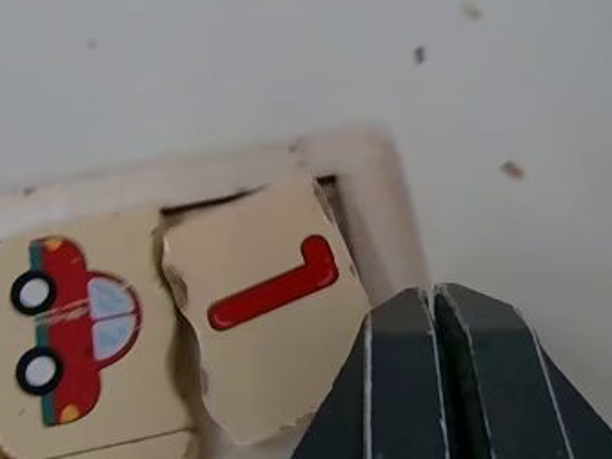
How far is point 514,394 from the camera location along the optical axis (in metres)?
0.070

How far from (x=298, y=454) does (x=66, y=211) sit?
0.221ft

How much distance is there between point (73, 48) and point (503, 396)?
0.325 ft

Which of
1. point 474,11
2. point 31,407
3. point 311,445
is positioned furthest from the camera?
point 474,11

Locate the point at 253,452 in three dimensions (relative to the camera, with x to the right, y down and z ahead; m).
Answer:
(-0.008, 0.032, 0.102)

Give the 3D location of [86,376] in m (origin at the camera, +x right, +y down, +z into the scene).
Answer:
(-0.032, 0.022, 0.106)

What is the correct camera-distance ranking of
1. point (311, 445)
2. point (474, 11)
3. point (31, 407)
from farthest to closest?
1. point (474, 11)
2. point (31, 407)
3. point (311, 445)

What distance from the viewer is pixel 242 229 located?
11.3 cm

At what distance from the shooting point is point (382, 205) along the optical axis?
0.377 feet

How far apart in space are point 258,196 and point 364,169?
0.70 inches

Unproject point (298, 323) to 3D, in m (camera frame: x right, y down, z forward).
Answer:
(-0.001, 0.014, 0.108)

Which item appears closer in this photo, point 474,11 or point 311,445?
point 311,445

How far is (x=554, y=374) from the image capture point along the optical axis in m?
0.073

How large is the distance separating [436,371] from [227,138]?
62 mm

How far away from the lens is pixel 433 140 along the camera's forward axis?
0.119 metres

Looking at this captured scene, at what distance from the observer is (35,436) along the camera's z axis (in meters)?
0.104

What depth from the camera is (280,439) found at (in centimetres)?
10.2

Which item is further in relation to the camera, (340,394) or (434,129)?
(434,129)

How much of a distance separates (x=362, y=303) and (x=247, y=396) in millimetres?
22

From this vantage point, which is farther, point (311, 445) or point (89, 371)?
point (89, 371)

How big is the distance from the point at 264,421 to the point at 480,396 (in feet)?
0.138

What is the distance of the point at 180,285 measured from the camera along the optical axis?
0.111 m

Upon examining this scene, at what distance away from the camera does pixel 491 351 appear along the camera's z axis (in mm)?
79
